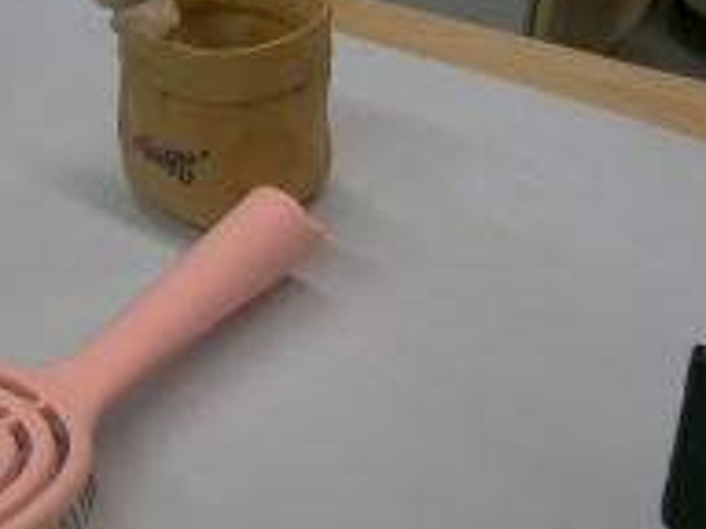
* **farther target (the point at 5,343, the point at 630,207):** The point at 630,207.
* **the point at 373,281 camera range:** 11.4 inches.
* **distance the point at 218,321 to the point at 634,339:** 5.2 inches.
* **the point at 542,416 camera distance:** 9.6 inches.
